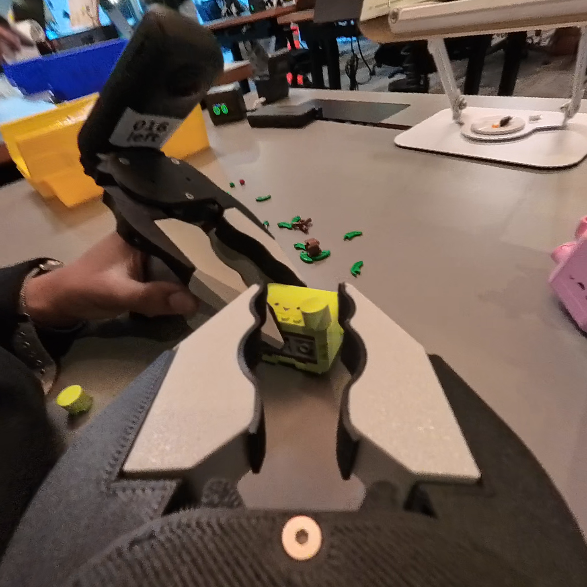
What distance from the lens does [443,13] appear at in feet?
1.07

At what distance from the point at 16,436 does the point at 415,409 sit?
0.22 meters

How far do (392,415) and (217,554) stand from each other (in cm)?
4.4

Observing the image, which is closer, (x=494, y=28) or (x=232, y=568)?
(x=232, y=568)

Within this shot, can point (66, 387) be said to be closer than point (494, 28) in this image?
Yes

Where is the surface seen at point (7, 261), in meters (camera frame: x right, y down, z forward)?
(-0.356, -0.038, 0.422)

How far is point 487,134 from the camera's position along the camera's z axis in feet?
1.36

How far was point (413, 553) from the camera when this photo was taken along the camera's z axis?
0.04 metres

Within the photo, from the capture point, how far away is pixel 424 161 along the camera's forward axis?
41.4cm

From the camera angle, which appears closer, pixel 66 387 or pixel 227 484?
pixel 227 484

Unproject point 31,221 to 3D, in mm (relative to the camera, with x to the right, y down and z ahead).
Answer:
(-396, -108, 515)

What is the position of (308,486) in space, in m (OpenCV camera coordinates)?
(0.008, 0.099, 0.159)

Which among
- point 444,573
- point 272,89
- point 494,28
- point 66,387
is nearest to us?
point 444,573

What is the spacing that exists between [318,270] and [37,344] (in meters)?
0.23

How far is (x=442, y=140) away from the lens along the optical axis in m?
0.44

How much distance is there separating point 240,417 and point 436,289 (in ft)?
0.70

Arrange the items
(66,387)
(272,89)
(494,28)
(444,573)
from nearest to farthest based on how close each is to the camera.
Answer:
(444,573) < (66,387) < (494,28) < (272,89)

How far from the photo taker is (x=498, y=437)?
0.217ft

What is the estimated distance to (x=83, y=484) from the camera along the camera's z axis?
6.0 cm

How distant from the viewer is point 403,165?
417 mm

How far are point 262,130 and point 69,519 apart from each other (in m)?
0.69

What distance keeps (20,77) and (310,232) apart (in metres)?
1.62

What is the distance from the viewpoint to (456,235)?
0.29 metres
